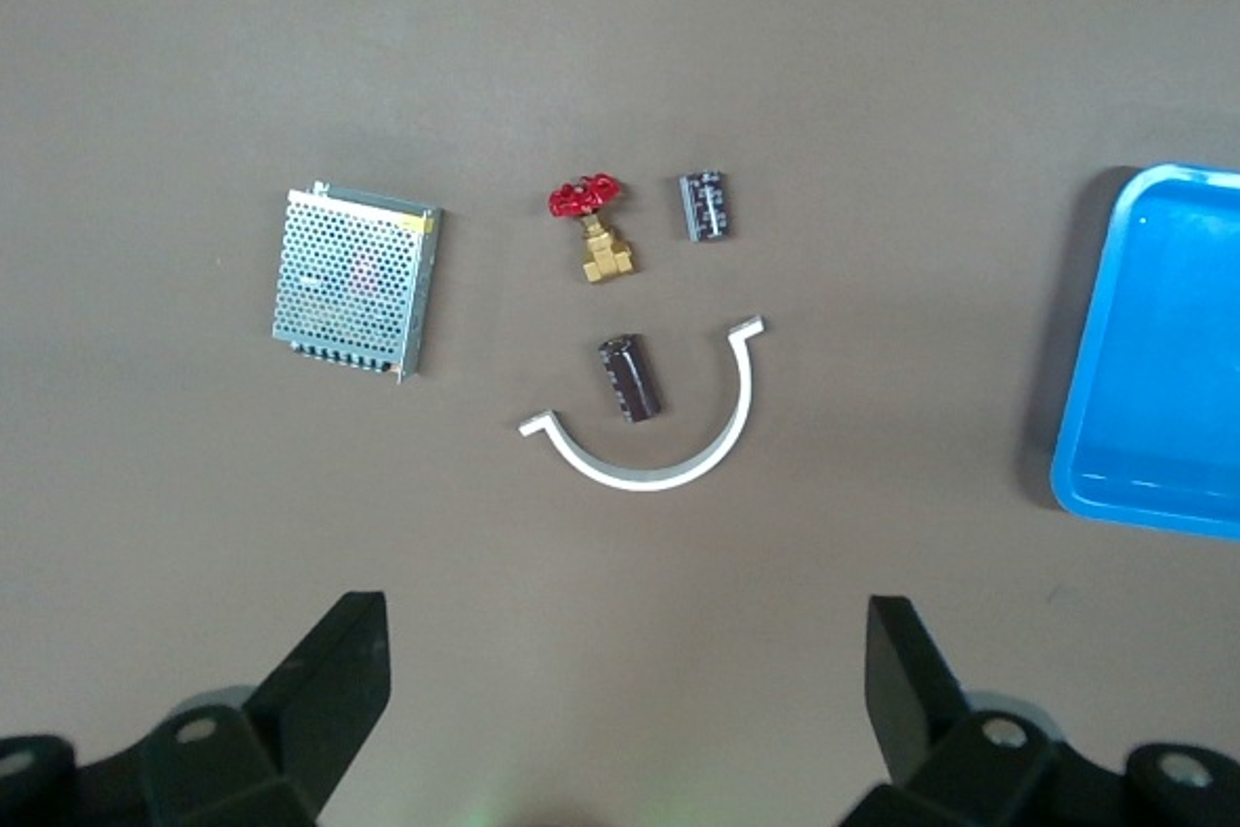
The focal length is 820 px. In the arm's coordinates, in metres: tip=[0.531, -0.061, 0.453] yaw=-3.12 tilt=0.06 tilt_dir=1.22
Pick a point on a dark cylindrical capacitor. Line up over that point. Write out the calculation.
Dark cylindrical capacitor: at (622, 353)
Spot straight below the gripper: (677, 329)
Gap right in the picture: about -0.041 m
Gap up in the picture: about -0.015 m
Picture right, in the arm's axes = (cos(yaw), sin(yaw)) = (cos(-3.12), sin(-3.12)) = (-1.000, -0.022)
Picture up, in the arm's axes = (-sin(yaw), cos(yaw)) = (0.022, -1.000)
Move = gap right * picture right + gap up * picture up = -0.041 * (-1.000, -0.022) + (-0.015) * (0.022, -1.000) = (0.041, 0.016) m
Goal = tip + move = (0.531, -0.061) + (0.041, 0.016) = (0.572, -0.045) m
Distance to move = sqrt(0.041^2 + 0.016^2) = 0.044 m
Lined up already (within 0.02 m)? 0.044 >= 0.02, so no
